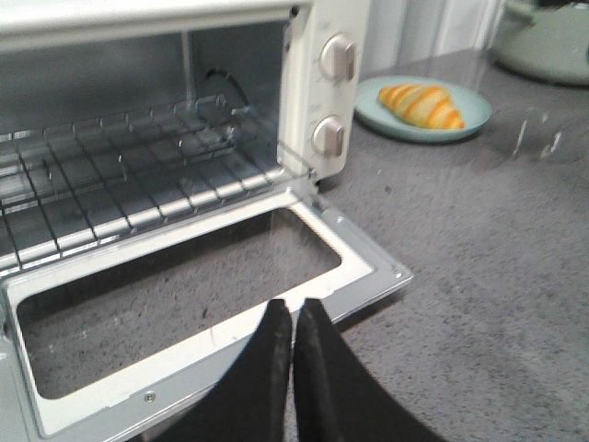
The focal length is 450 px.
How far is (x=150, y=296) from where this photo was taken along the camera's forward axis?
0.365 meters

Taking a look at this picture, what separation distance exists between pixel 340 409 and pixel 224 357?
22.9cm

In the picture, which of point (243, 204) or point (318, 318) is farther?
point (243, 204)

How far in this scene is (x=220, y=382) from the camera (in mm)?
76

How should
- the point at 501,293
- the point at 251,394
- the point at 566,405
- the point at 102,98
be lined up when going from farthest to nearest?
the point at 102,98 > the point at 501,293 > the point at 566,405 > the point at 251,394

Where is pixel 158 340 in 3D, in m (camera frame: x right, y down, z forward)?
(-0.098, 0.099, 0.330)

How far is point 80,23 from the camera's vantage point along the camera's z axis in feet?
0.885

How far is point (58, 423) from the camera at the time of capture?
0.244 m

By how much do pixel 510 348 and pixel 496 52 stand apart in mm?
693

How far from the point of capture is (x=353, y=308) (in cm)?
31.8

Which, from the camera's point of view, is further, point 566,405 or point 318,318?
point 566,405

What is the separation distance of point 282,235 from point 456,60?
0.638 metres

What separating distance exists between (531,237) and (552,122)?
0.303m

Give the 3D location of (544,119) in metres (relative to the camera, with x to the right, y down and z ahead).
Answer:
(0.368, -0.123, 0.676)

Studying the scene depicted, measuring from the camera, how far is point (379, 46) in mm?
826

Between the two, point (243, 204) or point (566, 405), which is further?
point (243, 204)

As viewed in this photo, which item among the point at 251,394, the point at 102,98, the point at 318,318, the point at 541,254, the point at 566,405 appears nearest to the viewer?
the point at 251,394

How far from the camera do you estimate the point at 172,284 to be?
37.6cm

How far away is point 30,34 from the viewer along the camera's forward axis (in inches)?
10.24

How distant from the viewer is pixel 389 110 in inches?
26.51

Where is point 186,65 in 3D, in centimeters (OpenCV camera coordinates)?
(-12.8, -16.1, 53.5)

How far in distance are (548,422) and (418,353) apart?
0.289 feet

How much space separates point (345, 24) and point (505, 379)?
0.967 feet
